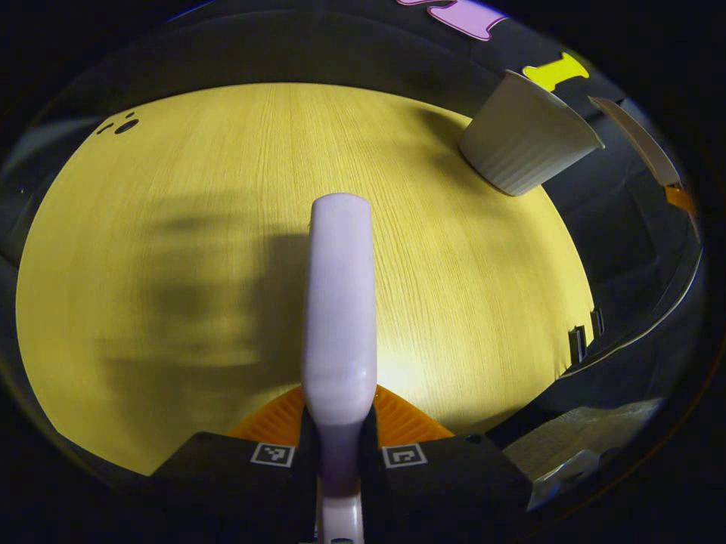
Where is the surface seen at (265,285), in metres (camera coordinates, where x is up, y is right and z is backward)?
(-0.011, -0.072, -0.169)

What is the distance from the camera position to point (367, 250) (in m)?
0.125

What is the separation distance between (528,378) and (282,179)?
15.11 inches

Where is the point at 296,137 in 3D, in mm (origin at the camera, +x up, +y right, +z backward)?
(178, -73, -233)

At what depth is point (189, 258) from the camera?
155 millimetres

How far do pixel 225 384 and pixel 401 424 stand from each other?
0.403 ft

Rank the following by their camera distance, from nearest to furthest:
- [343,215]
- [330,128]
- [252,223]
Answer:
[343,215] → [252,223] → [330,128]

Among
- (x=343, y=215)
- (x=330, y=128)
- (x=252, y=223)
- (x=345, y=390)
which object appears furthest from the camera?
(x=330, y=128)

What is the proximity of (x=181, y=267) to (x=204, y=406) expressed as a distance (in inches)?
4.85

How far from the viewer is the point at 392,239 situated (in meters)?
0.220

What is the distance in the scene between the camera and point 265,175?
0.665ft

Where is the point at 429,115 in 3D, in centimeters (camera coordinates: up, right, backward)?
(33.9, 13.8, -36.2)

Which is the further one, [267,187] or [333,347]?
[267,187]

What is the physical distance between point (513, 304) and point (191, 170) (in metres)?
0.394

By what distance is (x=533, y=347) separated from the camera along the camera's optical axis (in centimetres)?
24.1

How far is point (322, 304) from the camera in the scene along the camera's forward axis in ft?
0.355

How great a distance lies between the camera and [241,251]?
171 millimetres

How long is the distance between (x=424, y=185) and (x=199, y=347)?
29.1cm

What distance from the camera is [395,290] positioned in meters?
0.203

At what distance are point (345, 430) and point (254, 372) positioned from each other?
0.287 ft

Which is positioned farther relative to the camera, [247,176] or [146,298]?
[247,176]

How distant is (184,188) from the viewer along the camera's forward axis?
0.561ft
